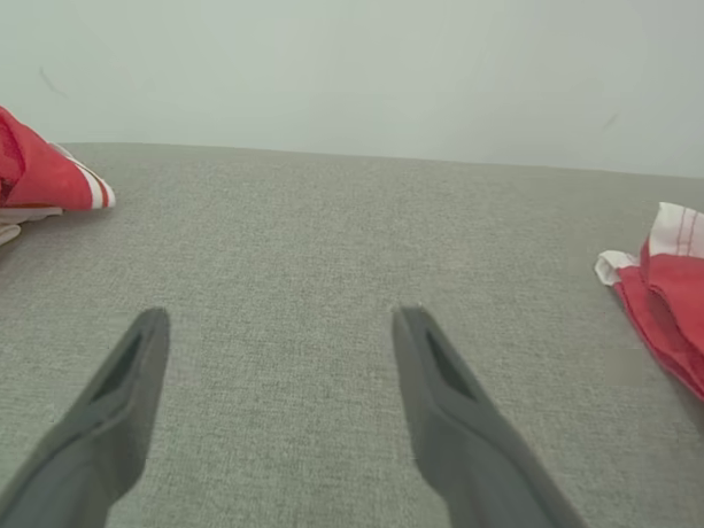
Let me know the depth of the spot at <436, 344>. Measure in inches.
Close to 4.0 in.

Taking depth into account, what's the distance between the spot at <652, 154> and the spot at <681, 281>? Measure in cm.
I'd say 40.3 cm.

